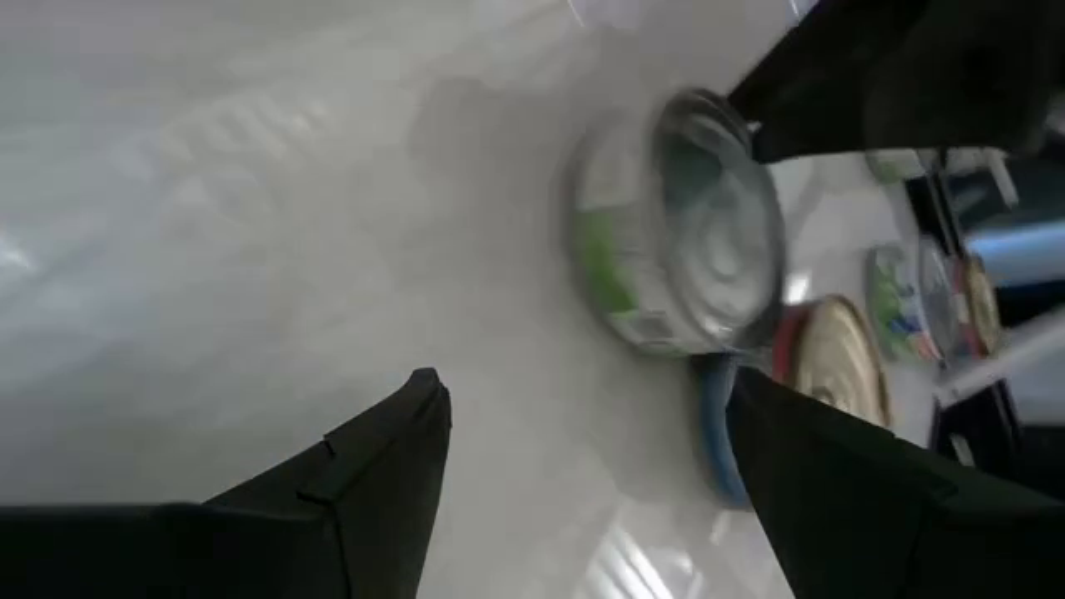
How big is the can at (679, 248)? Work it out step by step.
True size ≈ 7.7 cm
Opposite edges: (663, 103), (692, 353)
Size in the image = √((692 - 663)² + (353 - 103)²) = 252 px
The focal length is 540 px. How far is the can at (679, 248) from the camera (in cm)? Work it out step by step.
Distance = focal length × true size / size in the image = 540 × 7.7 / 252 = 16.5 cm
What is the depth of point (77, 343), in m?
0.087
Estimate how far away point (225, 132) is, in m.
0.107
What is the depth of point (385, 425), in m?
0.079
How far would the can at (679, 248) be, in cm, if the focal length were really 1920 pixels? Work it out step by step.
Distance = focal length × true size / size in the image = 1920 × 7.7 / 252 = 58.7 cm
